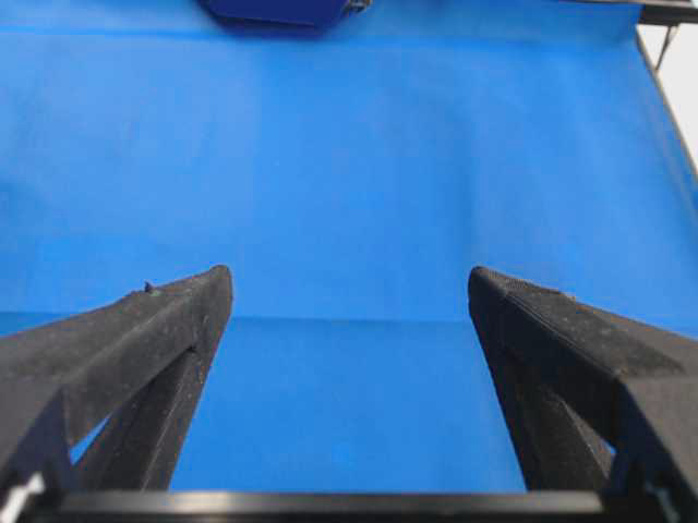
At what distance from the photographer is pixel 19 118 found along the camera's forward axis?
1.655 feet

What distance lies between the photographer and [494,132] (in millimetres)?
532

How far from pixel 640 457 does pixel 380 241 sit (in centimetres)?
37.8

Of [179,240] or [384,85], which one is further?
[384,85]

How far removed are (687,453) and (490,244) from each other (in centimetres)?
38.8

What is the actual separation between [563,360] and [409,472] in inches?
11.29

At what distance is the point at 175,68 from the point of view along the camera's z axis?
54.5 cm

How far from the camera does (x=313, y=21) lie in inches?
22.60

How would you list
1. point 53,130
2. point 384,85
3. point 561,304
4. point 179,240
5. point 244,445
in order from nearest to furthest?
point 561,304 → point 244,445 → point 179,240 → point 53,130 → point 384,85

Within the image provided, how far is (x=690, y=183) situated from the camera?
0.516 meters

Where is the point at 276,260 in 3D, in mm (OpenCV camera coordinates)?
(-39, 3, 449)

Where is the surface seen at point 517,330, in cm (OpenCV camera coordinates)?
(3.4, 1.4, 12.9)

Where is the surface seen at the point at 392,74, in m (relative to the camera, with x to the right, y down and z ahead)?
(0.044, -0.147, 0.560)

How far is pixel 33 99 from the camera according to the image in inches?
20.30

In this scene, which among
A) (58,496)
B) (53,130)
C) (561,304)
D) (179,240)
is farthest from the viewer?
(53,130)

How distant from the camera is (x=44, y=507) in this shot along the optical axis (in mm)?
85

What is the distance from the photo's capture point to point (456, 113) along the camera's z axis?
1.773 feet

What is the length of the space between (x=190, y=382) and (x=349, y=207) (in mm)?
346

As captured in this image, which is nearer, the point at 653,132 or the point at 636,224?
the point at 636,224

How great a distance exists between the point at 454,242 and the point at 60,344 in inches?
15.07

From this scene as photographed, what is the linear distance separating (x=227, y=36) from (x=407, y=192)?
0.211 m

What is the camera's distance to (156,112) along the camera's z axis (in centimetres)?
51.7

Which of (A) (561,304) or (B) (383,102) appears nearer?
(A) (561,304)
